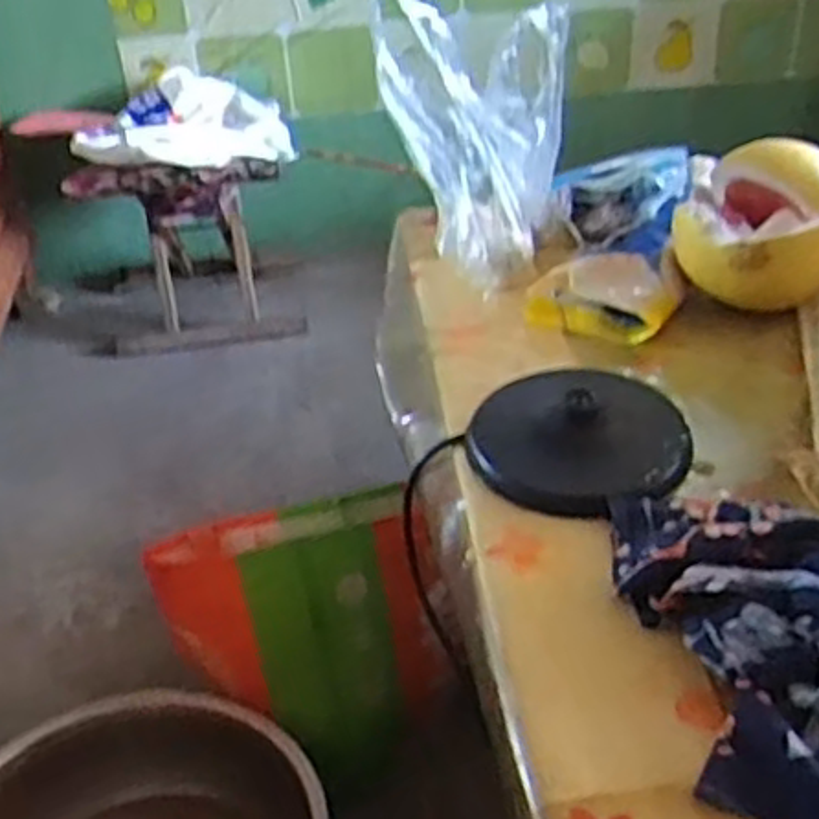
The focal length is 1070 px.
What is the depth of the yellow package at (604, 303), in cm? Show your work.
Endpoints: (525, 302), (684, 296)
True span ≈ 13.0 cm
Apparent span = sqrt((684 - 525)^2 + (302 - 296)^2) = 159 px
Distance = focal length * true span / apparent span = 1070 * 13.0 / 159 = 87.5 cm
